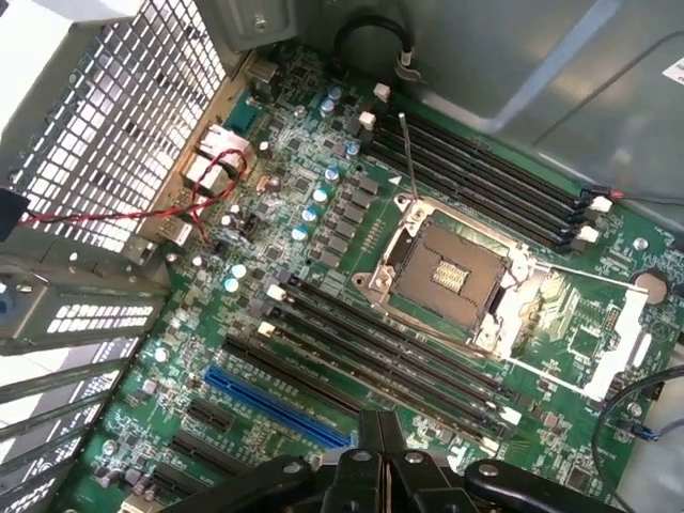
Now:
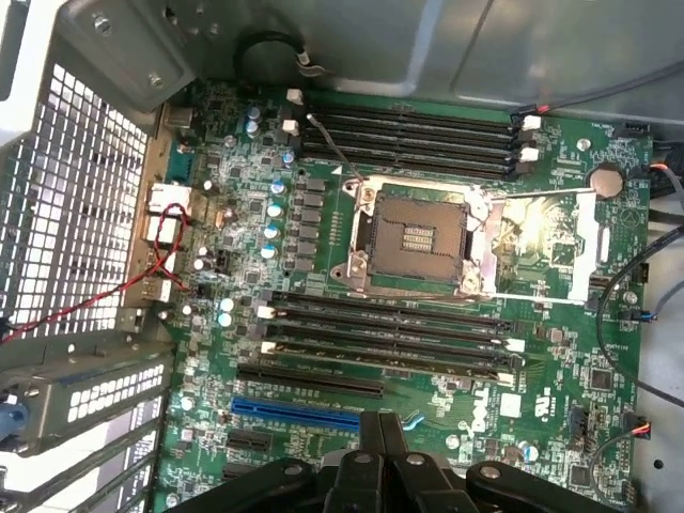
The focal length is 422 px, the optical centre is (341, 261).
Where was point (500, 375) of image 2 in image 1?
[485, 440]
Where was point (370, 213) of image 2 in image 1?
[412, 233]
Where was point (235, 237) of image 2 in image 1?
[271, 207]
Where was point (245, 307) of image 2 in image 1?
[255, 279]
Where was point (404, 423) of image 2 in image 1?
hidden
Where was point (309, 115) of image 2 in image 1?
[388, 116]
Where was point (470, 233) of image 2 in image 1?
[503, 289]
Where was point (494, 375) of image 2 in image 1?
[479, 438]
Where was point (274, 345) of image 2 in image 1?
[272, 329]
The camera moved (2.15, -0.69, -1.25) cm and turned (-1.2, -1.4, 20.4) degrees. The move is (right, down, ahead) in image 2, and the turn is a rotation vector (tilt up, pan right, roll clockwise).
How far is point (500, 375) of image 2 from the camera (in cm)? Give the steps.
Match in image 1: (485, 440)
Lens distortion: small
Corrected for the turn = (485, 440) rotated by (1.2, 1.4, -20.4) degrees = (548, 368)
Disparity in x = 548 - 500 = 48 px
Pixels from centre = 548 - 341 = 207 px
Depth = (focal length · move right - pixels from centre · move ahead) / disparity = (422 · 2.15 - 207 · (-1.25)) / 48 = (907.3 - (-258.75)) / 48 = 1166.05 / 48 = 24.3 cm
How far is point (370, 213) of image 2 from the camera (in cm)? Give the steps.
Match in image 1: (412, 233)
Lens distortion: small
Corrected for the turn = (412, 233) rotated by (1.2, 1.4, -20.4) degrees = (407, 199)
Disparity in x = 407 - 370 = 37 px
Pixels from centre = 407 - 341 = 66 px
Depth = (focal length · move right - pixels from centre · move ahead) / disparity = (422 · 2.15 - 66 · (-1.25)) / 37 = (907.3 - (-82.5)) / 37 = 989.8 / 37 = 26.8 cm
